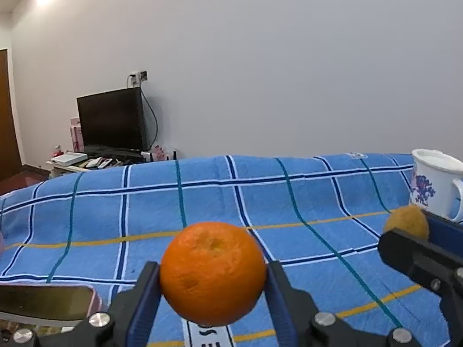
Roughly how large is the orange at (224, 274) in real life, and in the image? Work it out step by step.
Actual size: about 4.4 cm
Opposite edges: (159, 274), (265, 274)
Size in pixels = 265 - 159 = 106 px
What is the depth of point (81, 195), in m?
0.35
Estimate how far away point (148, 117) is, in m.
1.80
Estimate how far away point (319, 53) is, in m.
1.09
